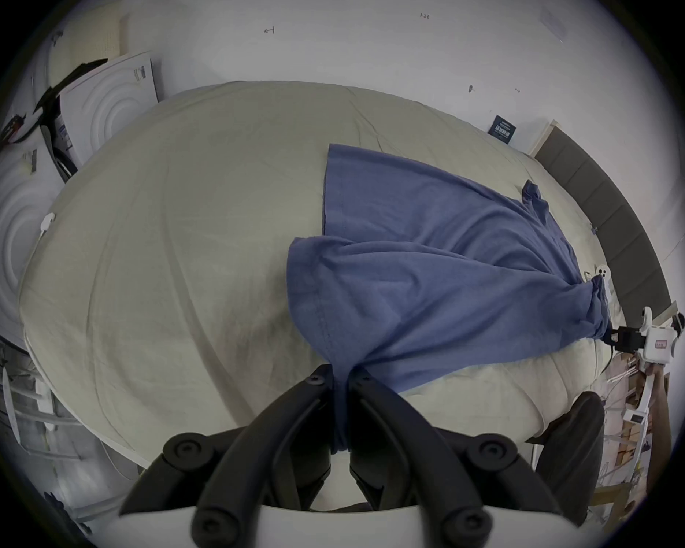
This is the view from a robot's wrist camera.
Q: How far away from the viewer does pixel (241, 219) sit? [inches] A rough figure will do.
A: Approximately 8 in
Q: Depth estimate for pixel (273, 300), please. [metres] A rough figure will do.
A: Approximately 0.16 m
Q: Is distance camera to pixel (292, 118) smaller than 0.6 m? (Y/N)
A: Y
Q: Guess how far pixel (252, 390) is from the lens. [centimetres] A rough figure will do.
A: Approximately 13 cm
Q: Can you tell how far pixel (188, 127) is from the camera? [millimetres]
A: Approximately 300 mm
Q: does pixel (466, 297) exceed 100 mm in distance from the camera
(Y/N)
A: Y
